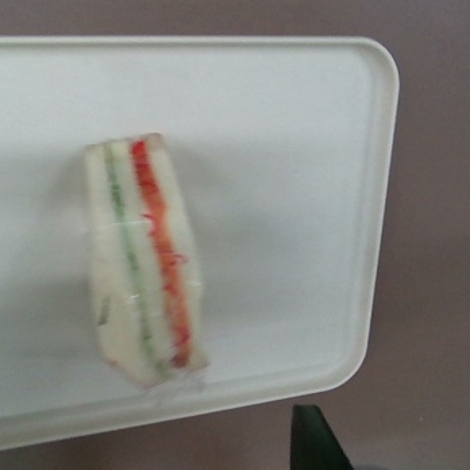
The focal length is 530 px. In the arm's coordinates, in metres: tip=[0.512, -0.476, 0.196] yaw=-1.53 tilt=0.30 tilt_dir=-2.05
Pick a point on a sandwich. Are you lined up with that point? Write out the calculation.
Sandwich: pixel (143, 264)
Where the gripper would land: (83, 238)
Offset right in the picture ≈ 0.028 m
Offset up in the picture ≈ -0.001 m
Picture right, in the arm's axes = (cos(yaw), sin(yaw)) = (cos(-1.53), sin(-1.53)) = (0.041, -0.999)
Picture up, in the arm's axes = (-sin(yaw), cos(yaw)) = (0.999, 0.041)
Move = offset right × picture right + offset up × picture up = 0.028 × (0.041, -0.999) + (-0.001) × (0.999, 0.041) = (0.000, -0.028) m
New position = tip + move = (0.512, -0.476) + (0.000, -0.028) = (0.512, -0.504) m
Distance to move = √(0.000² + (-0.028)²) = 0.028 m
Lined up (within 0.02 m)? 0.028 ≥ 0.02, so no
